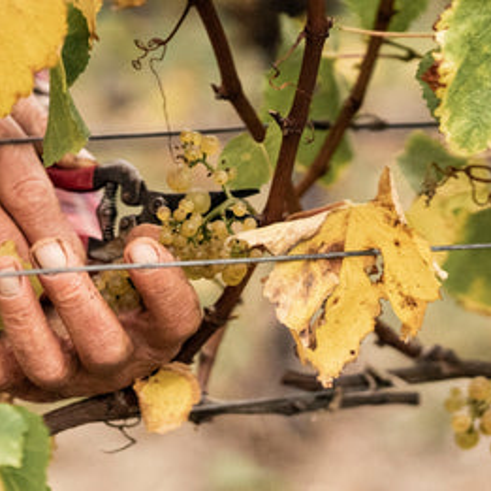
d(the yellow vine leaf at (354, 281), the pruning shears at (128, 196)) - 107 millimeters
